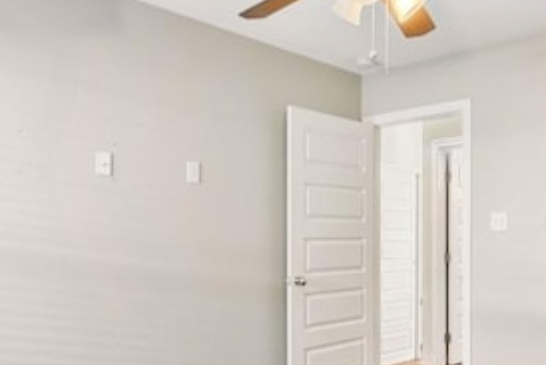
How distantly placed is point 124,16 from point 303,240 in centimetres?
158

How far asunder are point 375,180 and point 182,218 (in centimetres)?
153

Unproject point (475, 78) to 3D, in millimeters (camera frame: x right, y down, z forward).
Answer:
(1292, -657, 3610)

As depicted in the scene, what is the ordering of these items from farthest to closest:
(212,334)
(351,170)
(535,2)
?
(351,170)
(212,334)
(535,2)

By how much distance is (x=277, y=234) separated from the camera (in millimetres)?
3783

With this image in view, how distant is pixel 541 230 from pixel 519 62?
102 centimetres

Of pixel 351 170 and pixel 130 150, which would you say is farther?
pixel 351 170

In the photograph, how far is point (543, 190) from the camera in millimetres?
3183

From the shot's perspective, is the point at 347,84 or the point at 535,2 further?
the point at 347,84

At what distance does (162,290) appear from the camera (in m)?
3.25

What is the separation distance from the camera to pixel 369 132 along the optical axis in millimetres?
4199

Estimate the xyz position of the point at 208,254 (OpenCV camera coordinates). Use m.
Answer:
(-0.35, 0.43, 3.45)

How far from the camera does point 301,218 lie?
147 inches

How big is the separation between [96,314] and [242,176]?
3.80ft

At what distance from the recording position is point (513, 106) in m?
3.39

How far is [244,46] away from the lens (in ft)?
12.3

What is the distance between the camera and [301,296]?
3.68 meters

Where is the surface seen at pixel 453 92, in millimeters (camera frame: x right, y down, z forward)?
(1186, -584, 3728)

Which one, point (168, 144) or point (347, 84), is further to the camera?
point (347, 84)

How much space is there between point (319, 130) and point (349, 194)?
1.61 ft

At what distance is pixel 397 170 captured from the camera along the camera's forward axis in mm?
5382

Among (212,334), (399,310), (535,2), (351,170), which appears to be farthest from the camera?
(399,310)

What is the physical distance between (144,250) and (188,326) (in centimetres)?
49
